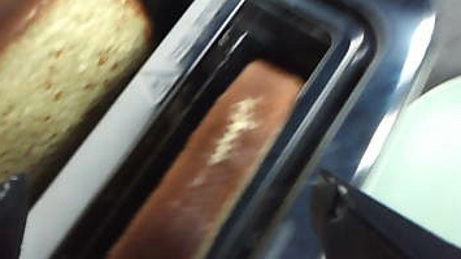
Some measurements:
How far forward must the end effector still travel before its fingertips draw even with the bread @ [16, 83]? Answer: approximately 2.7 in
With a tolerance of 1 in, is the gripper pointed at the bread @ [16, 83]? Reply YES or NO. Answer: NO
